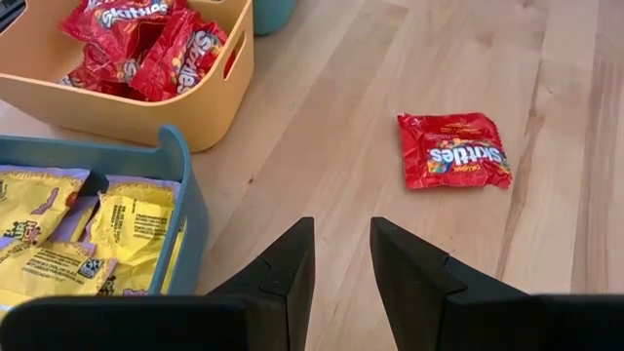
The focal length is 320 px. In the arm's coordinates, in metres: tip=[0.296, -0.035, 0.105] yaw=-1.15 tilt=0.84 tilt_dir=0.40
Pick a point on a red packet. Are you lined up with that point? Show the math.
Red packet: at (453, 154)
Spot straight below the gripper: (325, 288)
Error right in the image ≈ 0.097 m
Error up in the image ≈ 0.095 m
Image right, in the arm's axes = (cos(yaw), sin(yaw)) = (cos(-1.15), sin(-1.15)) = (0.408, -0.913)
Image up, in the arm's axes = (-sin(yaw), cos(yaw)) = (0.913, 0.408)
Move = error right × image right + error up × image up = 0.097 × (0.408, -0.913) + 0.095 × (0.913, 0.408) = (0.126, -0.050) m
Target = tip + move = (0.296, -0.035) + (0.126, -0.050) = (0.422, -0.085) m
Distance to move = √(0.126² + (-0.050)²) = 0.136 m
Lined up (within 0.02 m)? 0.136 ≥ 0.02, so no
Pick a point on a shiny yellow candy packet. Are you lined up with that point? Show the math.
Shiny yellow candy packet: at (37, 189)
Spot straight below the gripper: (325, 288)
Error right in the image ≈ -0.201 m
Error up in the image ≈ 0.062 m
Image right, in the arm's axes = (cos(yaw), sin(yaw)) = (cos(-1.15), sin(-1.15)) = (0.408, -0.913)
Image up, in the arm's axes = (-sin(yaw), cos(yaw)) = (0.913, 0.408)
Move = error right × image right + error up × image up = -0.201 × (0.408, -0.913) + 0.062 × (0.913, 0.408) = (-0.025, 0.209) m
Target = tip + move = (0.296, -0.035) + (-0.025, 0.209) = (0.271, 0.174) m
Distance to move = √((-0.025)² + 0.209²) = 0.210 m
Lined up (within 0.02 m)? 0.210 ≥ 0.02, so no
